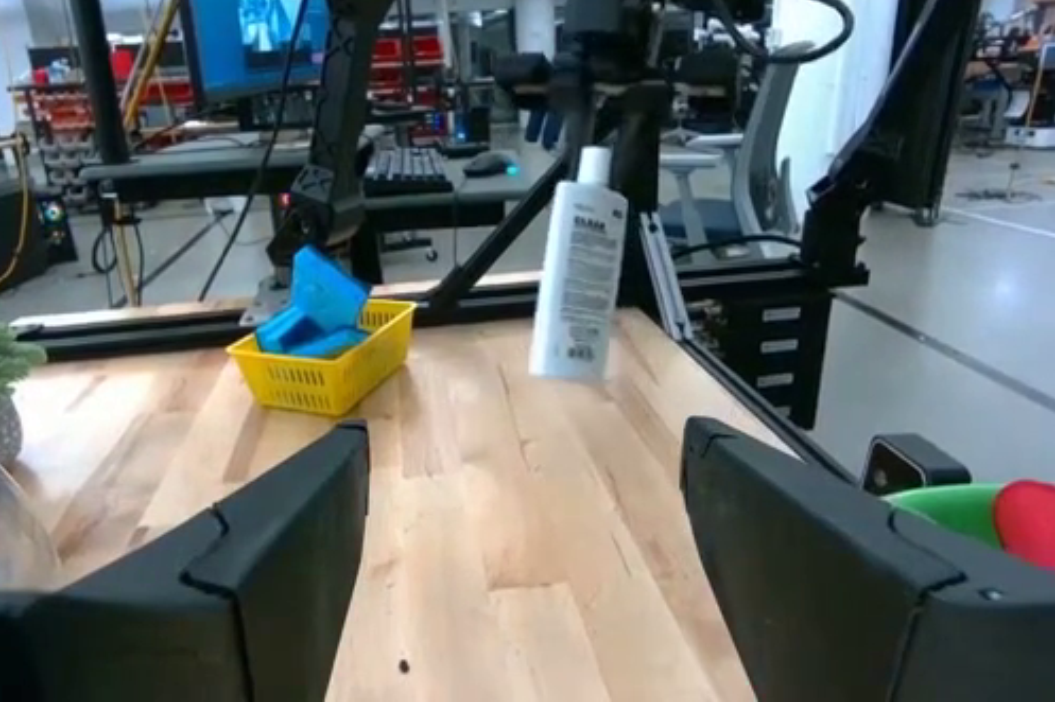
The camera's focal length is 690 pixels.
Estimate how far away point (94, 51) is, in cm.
119.9
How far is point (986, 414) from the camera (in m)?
2.363
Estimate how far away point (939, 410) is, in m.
2.415
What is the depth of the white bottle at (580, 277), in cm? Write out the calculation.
Physical size ≈ 17.9 cm
Edges: (564, 379), (601, 146)
Size in pixels = sqrt((601 - 564)^2 + (379 - 146)^2) = 236 px
Distance = focal length * physical size / size in pixels = 690 * 17.9 / 236 = 52.3 cm
